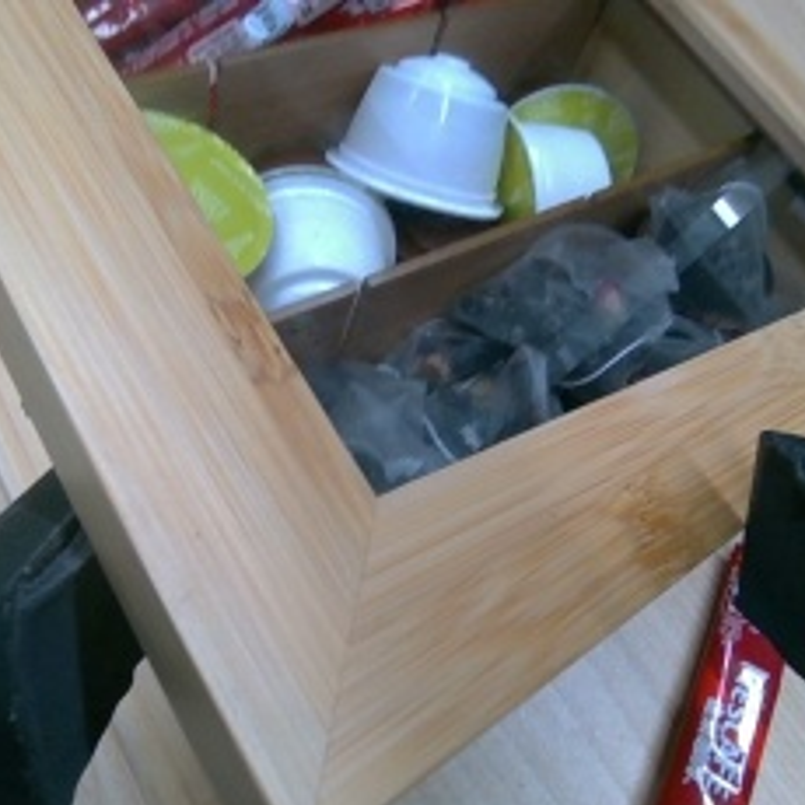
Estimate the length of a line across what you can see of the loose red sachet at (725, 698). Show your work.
True size ≈ 2.2 cm
Opposite edges: (691, 690), (772, 711)
Size in the image = √((772 − 691)² + (711 − 690)²) = 84 px
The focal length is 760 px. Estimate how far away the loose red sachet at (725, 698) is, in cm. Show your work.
Depth = focal length × true size / size in the image = 760 × 2.2 / 84 = 19.9 cm
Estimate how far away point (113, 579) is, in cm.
7.6
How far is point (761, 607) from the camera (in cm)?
9.0
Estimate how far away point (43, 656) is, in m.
0.066
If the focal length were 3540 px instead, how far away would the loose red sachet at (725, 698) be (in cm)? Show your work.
Depth = focal length × true size / size in the image = 3540 × 2.2 / 84 = 92.7 cm
